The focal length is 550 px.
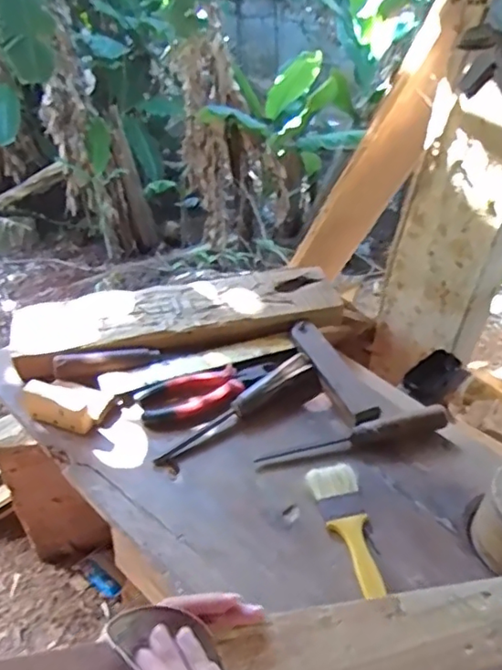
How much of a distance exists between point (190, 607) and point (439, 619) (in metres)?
0.196

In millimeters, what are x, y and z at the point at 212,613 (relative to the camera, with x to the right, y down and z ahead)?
(-27, 194, 386)

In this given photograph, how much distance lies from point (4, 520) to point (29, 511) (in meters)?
0.410

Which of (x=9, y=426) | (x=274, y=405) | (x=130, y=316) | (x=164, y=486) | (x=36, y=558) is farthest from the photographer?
(x=9, y=426)

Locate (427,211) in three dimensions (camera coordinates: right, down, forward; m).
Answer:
(0.270, -0.188, 0.832)

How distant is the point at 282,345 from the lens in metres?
0.771

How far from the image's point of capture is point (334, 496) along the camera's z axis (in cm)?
58.6

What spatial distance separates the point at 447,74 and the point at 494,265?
0.277 m

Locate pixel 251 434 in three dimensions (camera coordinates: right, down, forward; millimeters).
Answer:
(1, 120, 666)

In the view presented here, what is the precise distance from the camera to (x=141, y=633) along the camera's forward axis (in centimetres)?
37.0

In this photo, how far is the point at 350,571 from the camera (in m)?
0.539

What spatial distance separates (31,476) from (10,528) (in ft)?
1.637

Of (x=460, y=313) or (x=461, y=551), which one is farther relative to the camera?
(x=460, y=313)

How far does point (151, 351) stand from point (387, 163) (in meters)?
0.553

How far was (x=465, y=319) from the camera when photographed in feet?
2.848

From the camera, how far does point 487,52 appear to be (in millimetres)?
599

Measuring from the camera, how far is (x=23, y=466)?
1.125 m

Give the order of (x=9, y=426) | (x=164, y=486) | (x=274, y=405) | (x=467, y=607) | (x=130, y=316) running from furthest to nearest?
(x=9, y=426)
(x=130, y=316)
(x=274, y=405)
(x=164, y=486)
(x=467, y=607)

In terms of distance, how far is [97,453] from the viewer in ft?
2.121

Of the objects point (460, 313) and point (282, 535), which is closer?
point (282, 535)

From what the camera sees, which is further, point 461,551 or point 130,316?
point 130,316

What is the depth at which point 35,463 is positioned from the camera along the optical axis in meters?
1.127

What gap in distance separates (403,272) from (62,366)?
0.553 metres
